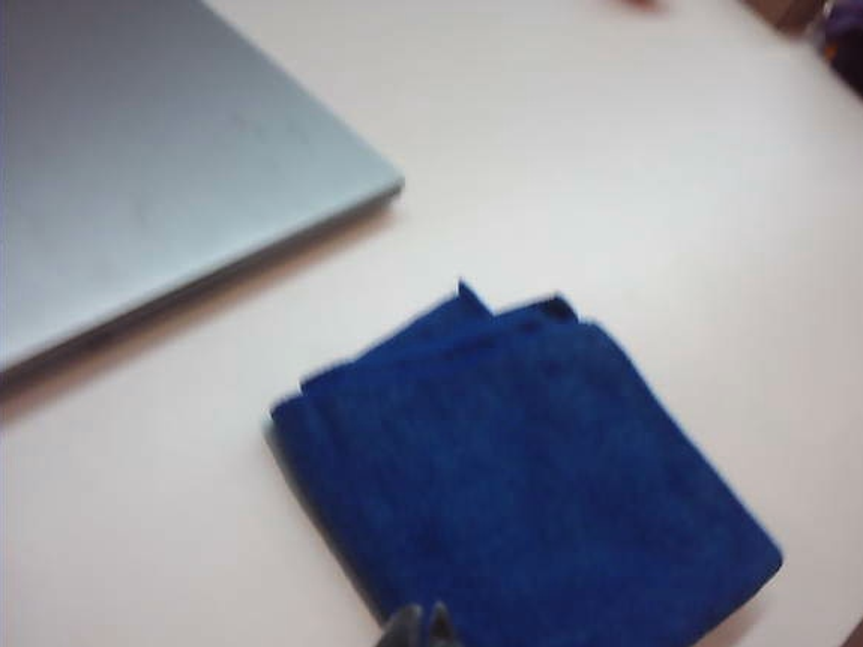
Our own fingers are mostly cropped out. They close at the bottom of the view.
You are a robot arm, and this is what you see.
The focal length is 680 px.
- Is the laptop on the left or right of the gripper as seen in the photo?
1. left
2. right
- 1.
- Work out how far the gripper fingertips are from the blue rag near x=493, y=466.
1. 17.7 cm
2. 26.9 cm
3. 40.9 cm
- 1.
- Please estimate how far the laptop lies ahead of the gripper tips along its pointing axis.
1. 24.5 cm
2. 14.1 cm
- 1.
